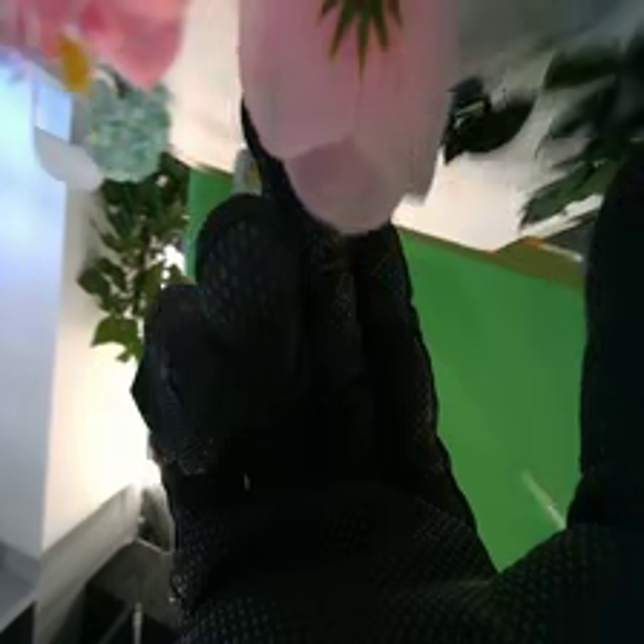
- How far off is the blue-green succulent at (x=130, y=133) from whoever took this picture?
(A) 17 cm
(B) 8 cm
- A
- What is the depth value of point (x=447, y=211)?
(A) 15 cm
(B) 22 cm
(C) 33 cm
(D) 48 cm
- B
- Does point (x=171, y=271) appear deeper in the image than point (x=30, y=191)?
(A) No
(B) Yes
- B
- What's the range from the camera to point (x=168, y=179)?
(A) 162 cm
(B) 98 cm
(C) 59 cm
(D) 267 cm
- D
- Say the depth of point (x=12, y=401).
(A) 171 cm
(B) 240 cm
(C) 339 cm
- B
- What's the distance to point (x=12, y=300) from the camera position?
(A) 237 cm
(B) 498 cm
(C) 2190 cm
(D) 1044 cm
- A
